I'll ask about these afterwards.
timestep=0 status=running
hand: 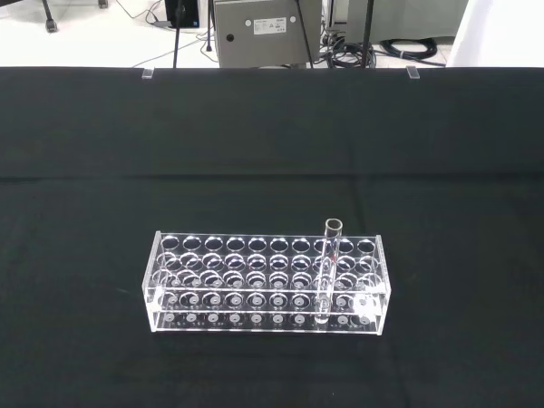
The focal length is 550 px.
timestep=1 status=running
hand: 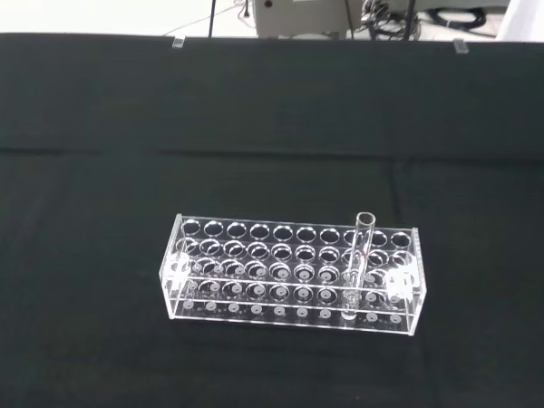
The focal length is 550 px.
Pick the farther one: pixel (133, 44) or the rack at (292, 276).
pixel (133, 44)
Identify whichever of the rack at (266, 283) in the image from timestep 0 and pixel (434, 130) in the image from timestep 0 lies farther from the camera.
pixel (434, 130) in the image from timestep 0
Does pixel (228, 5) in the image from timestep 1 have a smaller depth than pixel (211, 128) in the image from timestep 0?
no
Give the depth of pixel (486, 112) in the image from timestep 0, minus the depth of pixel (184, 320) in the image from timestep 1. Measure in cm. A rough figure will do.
40 centimeters
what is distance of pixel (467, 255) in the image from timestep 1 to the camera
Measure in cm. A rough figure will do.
about 64 centimeters
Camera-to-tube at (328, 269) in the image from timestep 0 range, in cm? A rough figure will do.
about 57 centimeters
